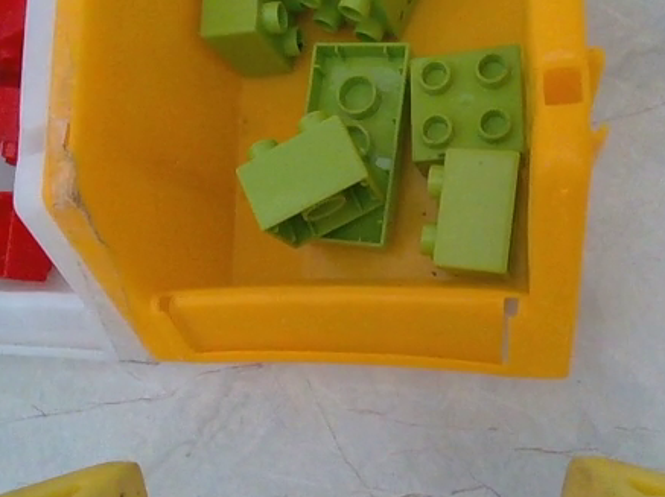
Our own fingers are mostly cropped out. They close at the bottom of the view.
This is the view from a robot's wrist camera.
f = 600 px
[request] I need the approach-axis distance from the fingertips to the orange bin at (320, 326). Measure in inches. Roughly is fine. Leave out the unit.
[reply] 3
